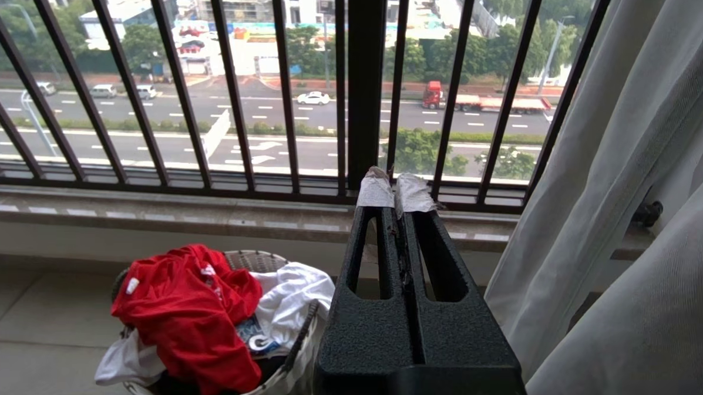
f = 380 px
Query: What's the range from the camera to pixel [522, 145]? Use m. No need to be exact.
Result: Roughly 0.99 m from the viewpoint.
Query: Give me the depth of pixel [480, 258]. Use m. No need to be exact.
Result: 1.04 m.
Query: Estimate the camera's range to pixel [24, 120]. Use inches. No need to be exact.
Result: I'd say 41 in.
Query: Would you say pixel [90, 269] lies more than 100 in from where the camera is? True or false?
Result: False
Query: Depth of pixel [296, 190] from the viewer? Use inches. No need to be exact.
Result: 42 in, roughly.
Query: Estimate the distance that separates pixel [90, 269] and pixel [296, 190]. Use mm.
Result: It comes to 751 mm.
